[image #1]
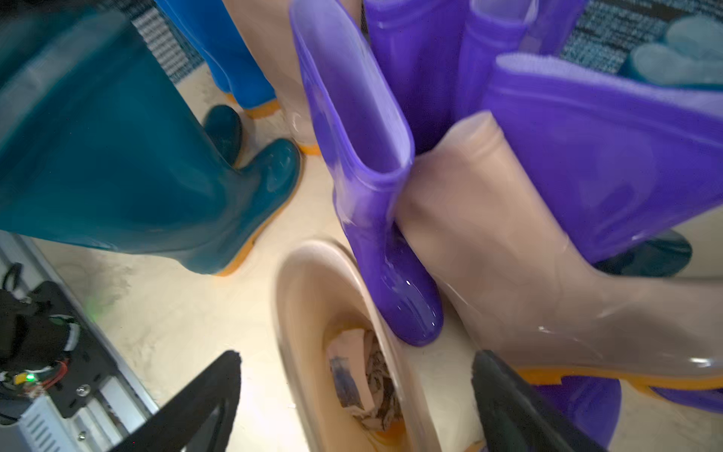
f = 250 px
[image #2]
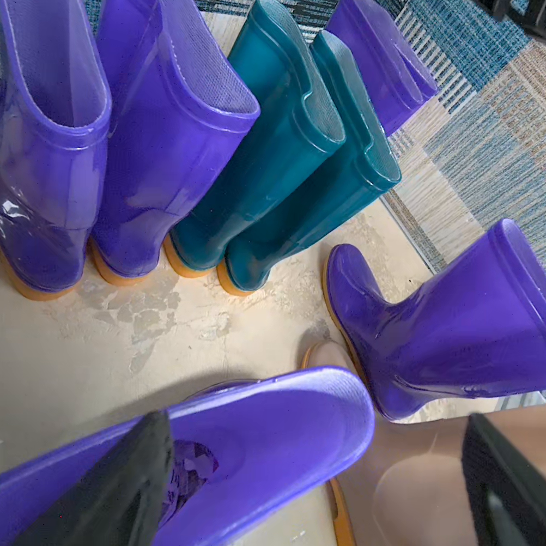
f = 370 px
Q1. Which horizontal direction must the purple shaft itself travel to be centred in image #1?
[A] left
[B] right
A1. [A] left

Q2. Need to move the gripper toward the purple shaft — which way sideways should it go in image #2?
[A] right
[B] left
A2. [B] left

